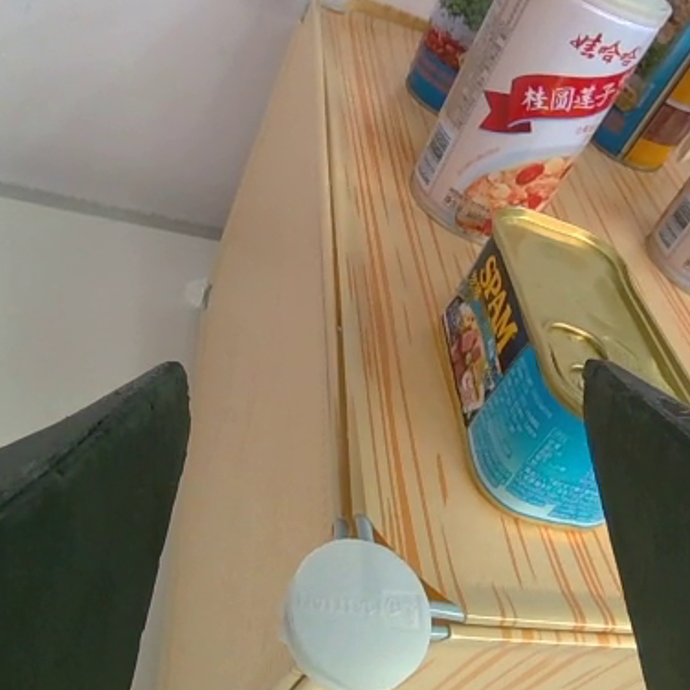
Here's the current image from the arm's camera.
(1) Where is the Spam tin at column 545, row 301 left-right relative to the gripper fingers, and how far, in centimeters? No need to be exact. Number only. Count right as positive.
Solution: 5
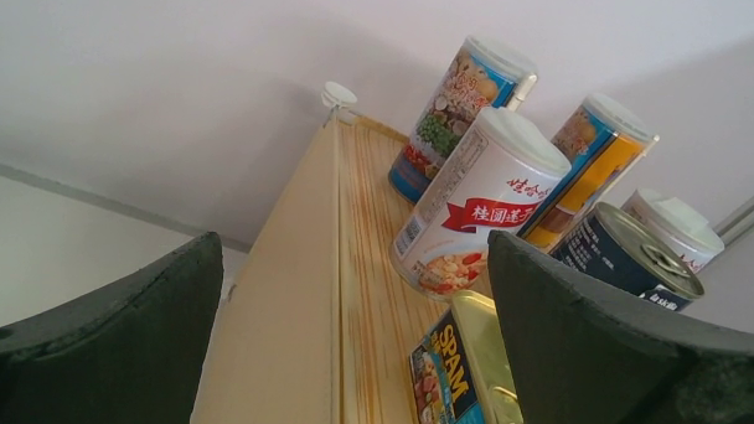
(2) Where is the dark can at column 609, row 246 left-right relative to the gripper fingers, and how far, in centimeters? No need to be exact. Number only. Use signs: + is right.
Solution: 14
